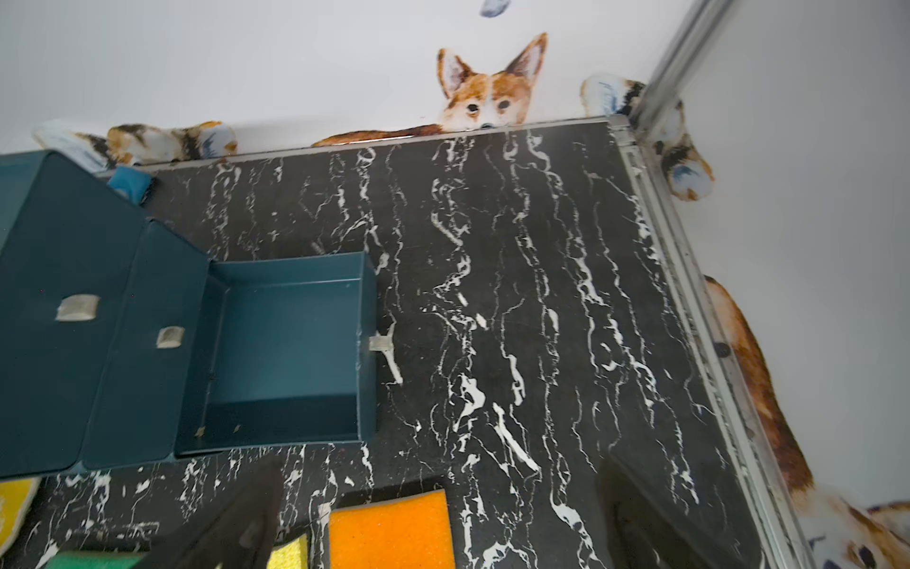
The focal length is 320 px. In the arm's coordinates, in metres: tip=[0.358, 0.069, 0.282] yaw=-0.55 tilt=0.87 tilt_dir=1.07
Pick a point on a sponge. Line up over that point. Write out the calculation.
Sponge: at (396, 534)
Spot straight below the gripper: (457, 446)
Gap right in the picture ~ -0.057 m
Gap up in the picture ~ -0.070 m
Picture right, in the arm's axes = (cos(yaw), sin(yaw)) = (cos(-0.55), sin(-0.55)) = (0.853, -0.523)
Picture up, in the arm's axes = (-sin(yaw), cos(yaw)) = (0.523, 0.853)
Move = gap right * picture right + gap up * picture up = -0.057 * (0.853, -0.523) + (-0.070) * (0.523, 0.853) = (-0.085, -0.030) m
New position = tip + move = (0.358, 0.069) + (-0.085, -0.030) = (0.273, 0.039) m
Length of the move = sqrt((-0.085)**2 + (-0.030)**2) = 0.090 m
Lined up before the move (within 0.02 m)? 0.090 >= 0.02, so no
